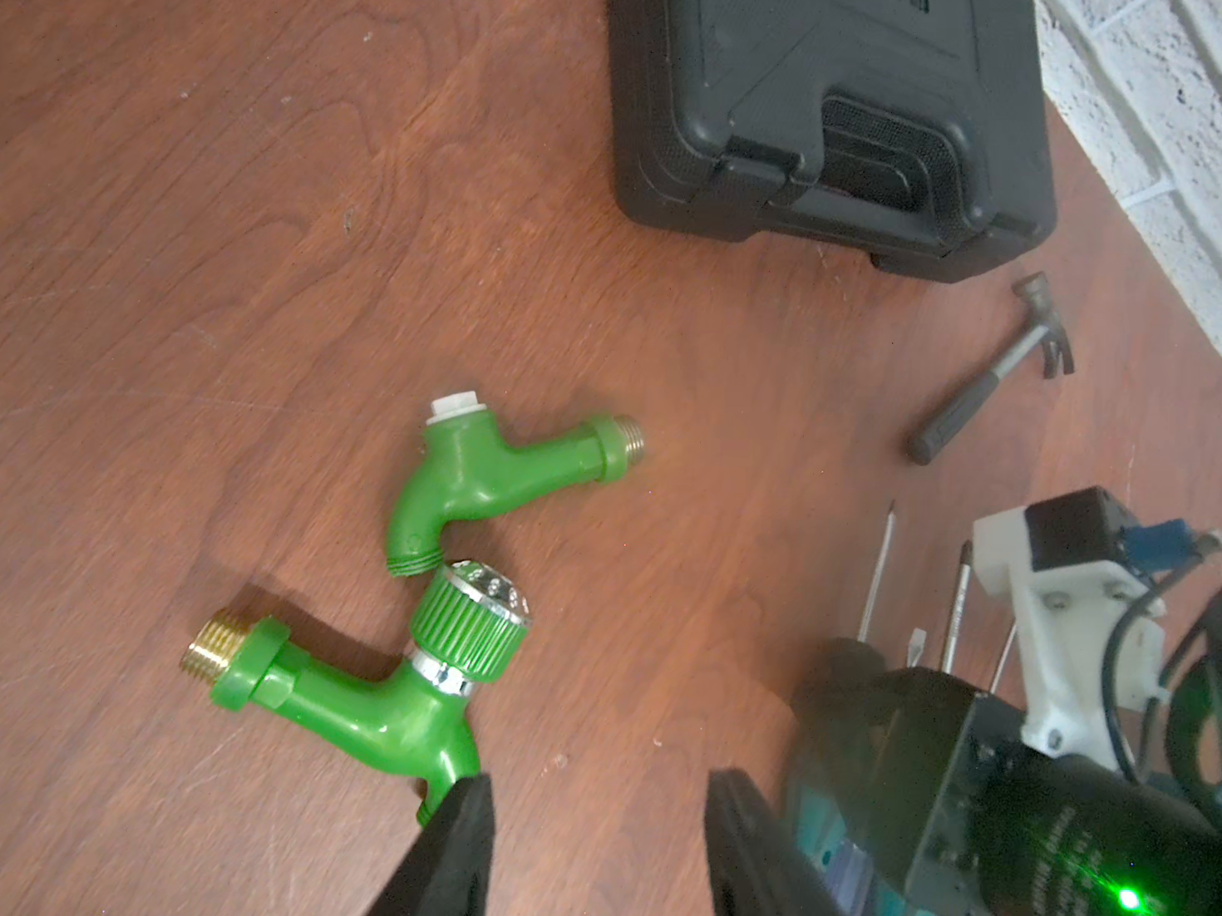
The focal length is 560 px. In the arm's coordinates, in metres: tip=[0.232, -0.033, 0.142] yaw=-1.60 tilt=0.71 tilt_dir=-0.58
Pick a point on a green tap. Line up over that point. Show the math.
Green tap: pixel (381, 702)
Where the gripper would land: (483, 659)
Gap right in the image ≈ -0.031 m
Gap up in the image ≈ -0.013 m
Image right, in the arm's axes = (cos(yaw), sin(yaw)) = (cos(-1.60), sin(-1.60)) = (-0.029, -1.000)
Image up, in the arm's axes = (-sin(yaw), cos(yaw)) = (1.000, -0.029)
Move = gap right × image right + gap up × image up = -0.031 × (-0.029, -1.000) + (-0.013) × (1.000, -0.029) = (-0.012, 0.031) m
Target = tip + move = (0.232, -0.033) + (-0.012, 0.031) = (0.220, -0.002) m
Length of the move = √((-0.012)² + 0.031²) = 0.033 m
Already lined up (within 0.02 m)? 0.033 ≥ 0.02, so no
